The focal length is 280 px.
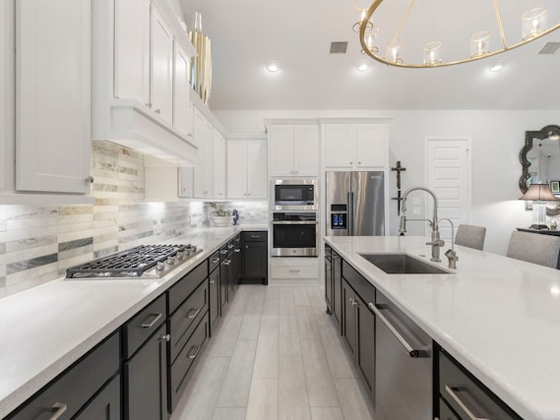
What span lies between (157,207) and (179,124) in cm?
93

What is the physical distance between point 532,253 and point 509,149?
13.9 ft

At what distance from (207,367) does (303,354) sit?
2.60ft

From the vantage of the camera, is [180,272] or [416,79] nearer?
[180,272]

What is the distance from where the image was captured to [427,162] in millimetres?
4971

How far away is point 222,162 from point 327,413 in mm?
3611

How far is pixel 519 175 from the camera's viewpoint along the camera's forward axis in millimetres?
5044

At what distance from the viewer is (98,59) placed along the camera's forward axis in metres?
1.35

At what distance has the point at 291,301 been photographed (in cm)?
363

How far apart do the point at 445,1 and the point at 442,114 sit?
2.12m

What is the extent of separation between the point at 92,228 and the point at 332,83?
3.94 meters

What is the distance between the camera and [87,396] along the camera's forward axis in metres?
0.84

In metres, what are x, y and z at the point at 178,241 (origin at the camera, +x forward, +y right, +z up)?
(2.84, -1.04, -0.32)

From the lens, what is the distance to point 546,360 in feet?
2.22

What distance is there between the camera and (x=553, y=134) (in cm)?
500

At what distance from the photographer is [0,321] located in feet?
3.06

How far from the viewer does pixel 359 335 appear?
5.97ft

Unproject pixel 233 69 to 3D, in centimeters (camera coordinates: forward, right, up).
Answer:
(411, -69, 209)

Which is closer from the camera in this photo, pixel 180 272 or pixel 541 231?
pixel 180 272

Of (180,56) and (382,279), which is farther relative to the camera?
(180,56)

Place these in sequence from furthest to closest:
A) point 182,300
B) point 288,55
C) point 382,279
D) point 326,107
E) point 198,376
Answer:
1. point 326,107
2. point 288,55
3. point 198,376
4. point 182,300
5. point 382,279

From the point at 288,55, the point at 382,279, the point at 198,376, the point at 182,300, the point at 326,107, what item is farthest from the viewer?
the point at 326,107

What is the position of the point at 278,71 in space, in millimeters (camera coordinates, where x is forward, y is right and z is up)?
(4164, -31, 2080)
